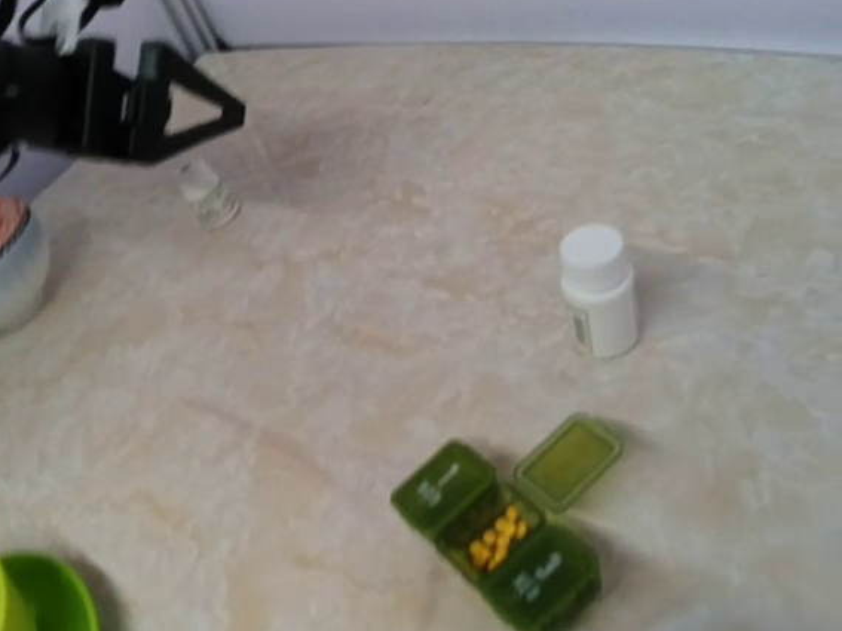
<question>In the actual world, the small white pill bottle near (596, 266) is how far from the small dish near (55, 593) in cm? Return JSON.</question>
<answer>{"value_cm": 30.4}</answer>
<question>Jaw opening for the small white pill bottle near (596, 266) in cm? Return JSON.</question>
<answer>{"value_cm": 3.1}</answer>
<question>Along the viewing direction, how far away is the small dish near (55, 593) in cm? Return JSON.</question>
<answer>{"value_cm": 35.7}</answer>
